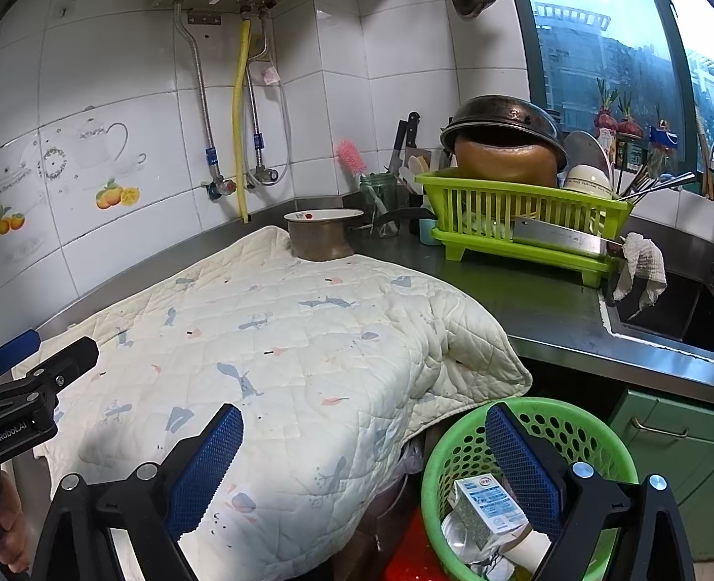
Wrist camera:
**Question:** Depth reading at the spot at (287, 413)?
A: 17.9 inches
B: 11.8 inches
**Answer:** B

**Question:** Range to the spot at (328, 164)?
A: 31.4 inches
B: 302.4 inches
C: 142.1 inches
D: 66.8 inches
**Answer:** A

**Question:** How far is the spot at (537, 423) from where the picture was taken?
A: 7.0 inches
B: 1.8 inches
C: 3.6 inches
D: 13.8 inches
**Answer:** D

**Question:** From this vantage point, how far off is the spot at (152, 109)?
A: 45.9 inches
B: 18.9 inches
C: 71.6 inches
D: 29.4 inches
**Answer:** B

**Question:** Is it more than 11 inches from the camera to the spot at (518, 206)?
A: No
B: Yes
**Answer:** B

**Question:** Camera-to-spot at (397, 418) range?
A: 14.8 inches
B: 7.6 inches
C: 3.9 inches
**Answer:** A

